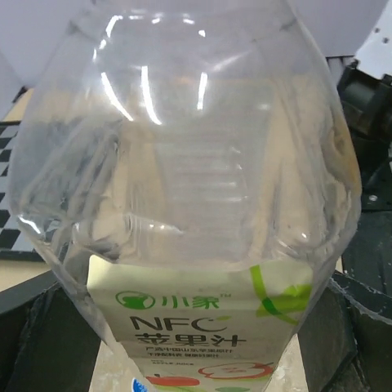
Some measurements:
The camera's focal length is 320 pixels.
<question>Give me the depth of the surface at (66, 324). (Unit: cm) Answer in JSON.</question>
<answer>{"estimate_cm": 10.0}</answer>
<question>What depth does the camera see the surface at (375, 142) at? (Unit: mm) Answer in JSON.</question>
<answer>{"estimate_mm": 389}</answer>
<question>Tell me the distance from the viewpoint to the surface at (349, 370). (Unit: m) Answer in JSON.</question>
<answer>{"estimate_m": 0.077}</answer>
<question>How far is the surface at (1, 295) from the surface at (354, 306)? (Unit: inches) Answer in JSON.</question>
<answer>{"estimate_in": 3.7}</answer>
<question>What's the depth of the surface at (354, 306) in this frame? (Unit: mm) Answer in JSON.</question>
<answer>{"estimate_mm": 76}</answer>
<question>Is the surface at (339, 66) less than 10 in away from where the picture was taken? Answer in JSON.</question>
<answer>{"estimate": false}</answer>
